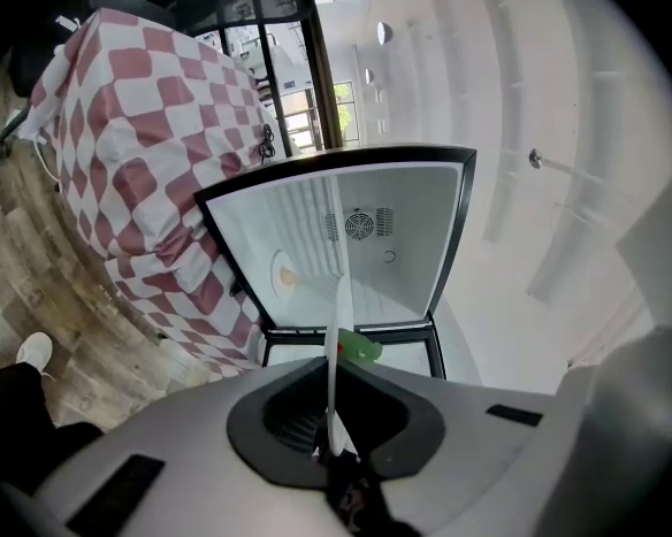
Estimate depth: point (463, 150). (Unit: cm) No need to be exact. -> The camera is 19 centimetres from point (463, 150).
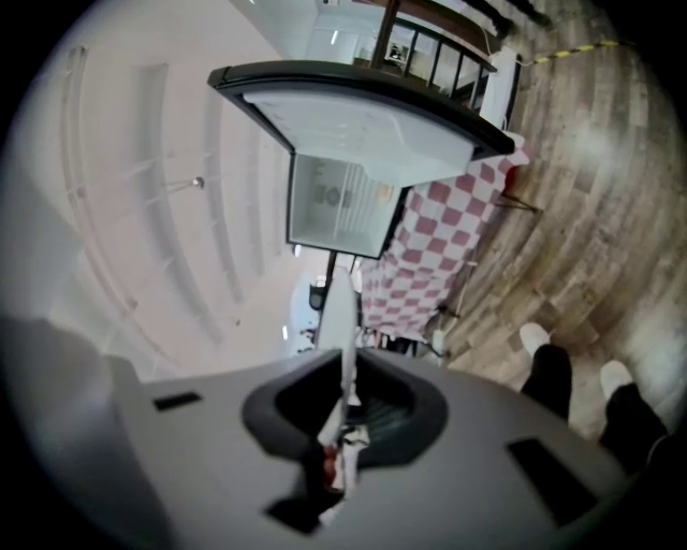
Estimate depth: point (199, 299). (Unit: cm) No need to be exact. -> The camera is 258 centimetres from point (199, 299).
